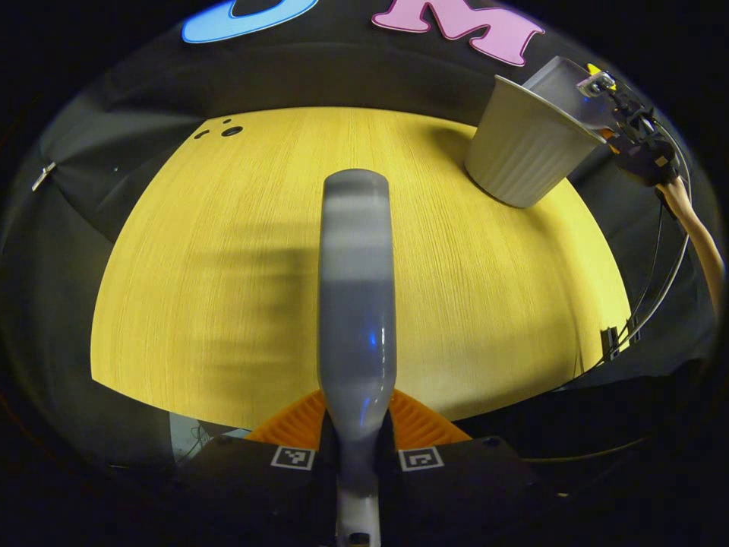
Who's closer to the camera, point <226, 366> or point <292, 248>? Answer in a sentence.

Point <226, 366> is the nearer one.

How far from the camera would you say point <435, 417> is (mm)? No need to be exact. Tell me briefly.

Looks like 95 mm.

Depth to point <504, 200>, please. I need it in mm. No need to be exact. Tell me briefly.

375 mm or so.

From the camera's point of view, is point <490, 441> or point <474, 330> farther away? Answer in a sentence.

Point <474, 330> is the more distant one.

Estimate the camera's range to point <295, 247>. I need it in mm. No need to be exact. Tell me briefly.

297 mm from the camera.

